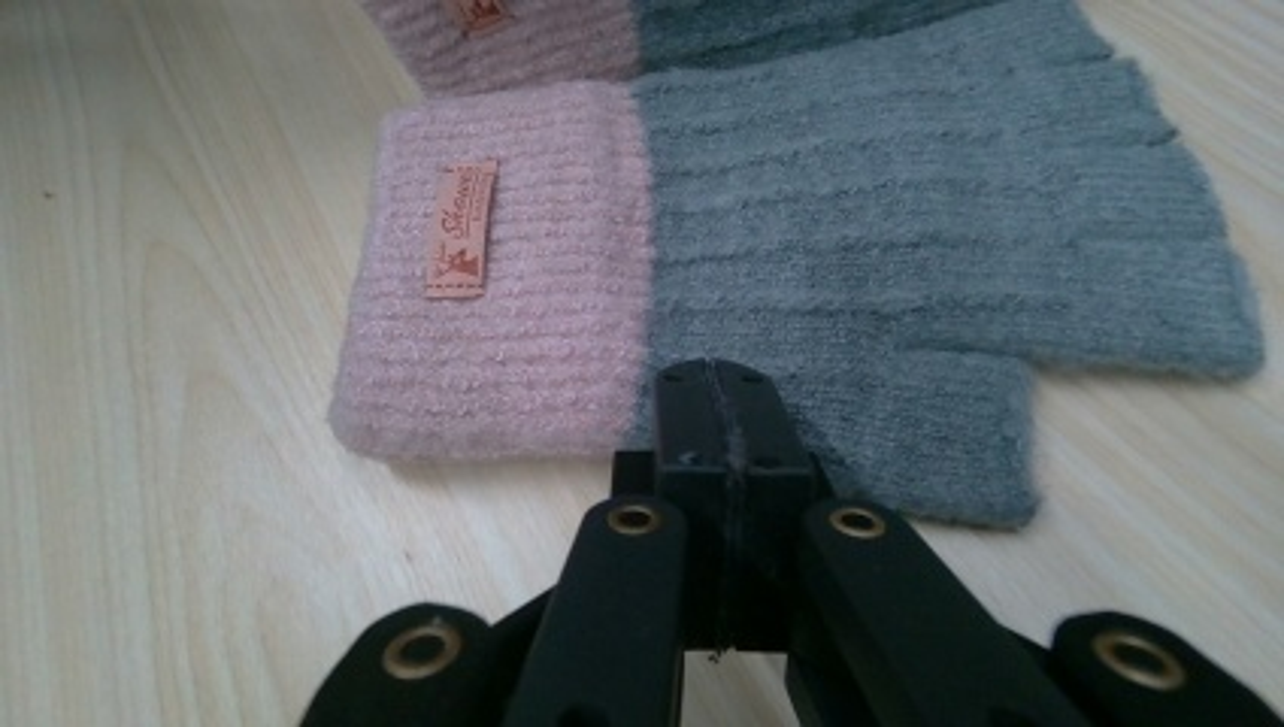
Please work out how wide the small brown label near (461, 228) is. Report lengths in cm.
1.1 cm.

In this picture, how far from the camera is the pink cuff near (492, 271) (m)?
0.125 m.

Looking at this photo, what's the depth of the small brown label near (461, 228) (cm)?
12.9 cm.

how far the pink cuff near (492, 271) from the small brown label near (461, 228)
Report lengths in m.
0.012 m.

